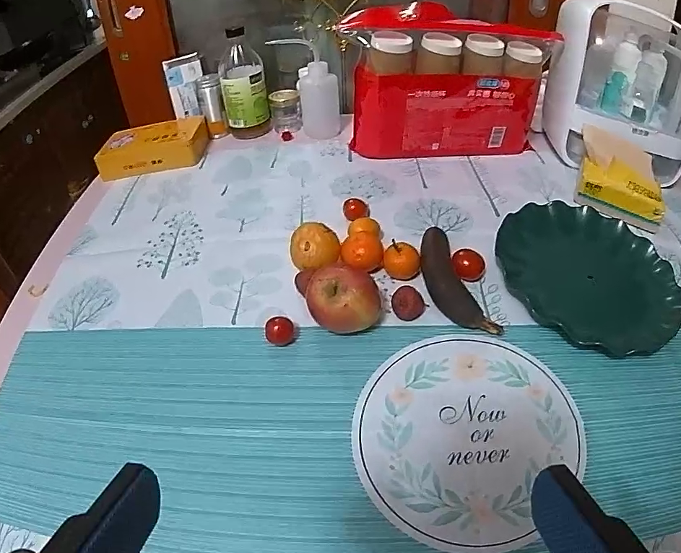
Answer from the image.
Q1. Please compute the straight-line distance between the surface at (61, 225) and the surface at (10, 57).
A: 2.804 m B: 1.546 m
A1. B: 1.546 m

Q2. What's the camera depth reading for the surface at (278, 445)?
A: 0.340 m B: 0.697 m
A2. A: 0.340 m

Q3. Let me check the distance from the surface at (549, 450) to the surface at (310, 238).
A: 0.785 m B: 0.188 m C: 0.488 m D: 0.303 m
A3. D: 0.303 m

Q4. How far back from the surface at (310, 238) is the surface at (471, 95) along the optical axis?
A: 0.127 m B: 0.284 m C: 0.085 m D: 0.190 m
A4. A: 0.127 m

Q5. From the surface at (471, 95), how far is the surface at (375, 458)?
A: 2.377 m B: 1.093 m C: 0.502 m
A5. C: 0.502 m

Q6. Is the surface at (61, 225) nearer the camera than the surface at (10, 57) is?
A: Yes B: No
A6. A: Yes

